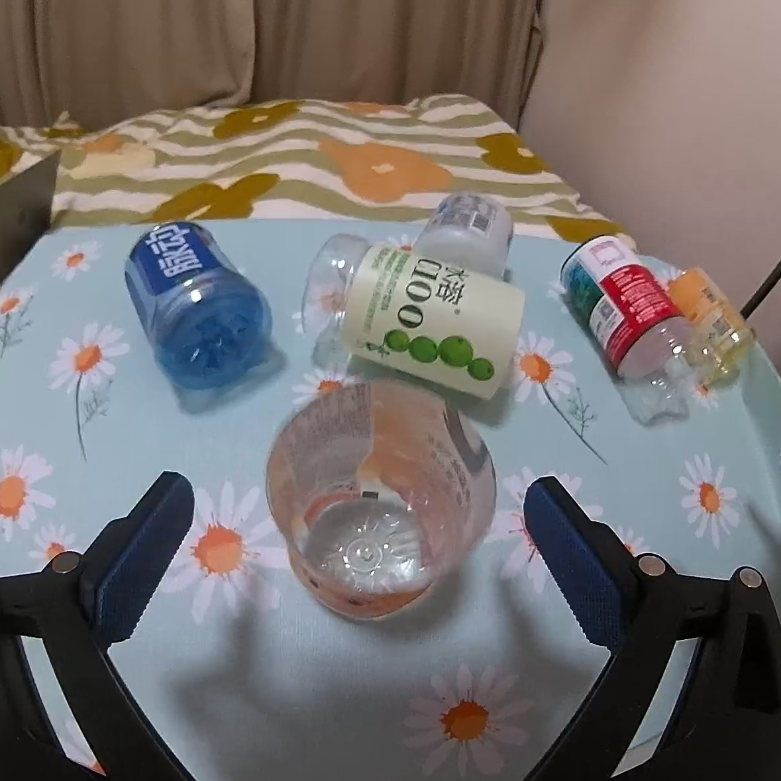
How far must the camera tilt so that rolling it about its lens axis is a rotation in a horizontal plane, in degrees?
37
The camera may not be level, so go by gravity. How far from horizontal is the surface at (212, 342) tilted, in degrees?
86
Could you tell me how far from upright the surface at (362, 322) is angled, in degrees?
20
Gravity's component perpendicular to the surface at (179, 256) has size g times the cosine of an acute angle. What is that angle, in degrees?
3
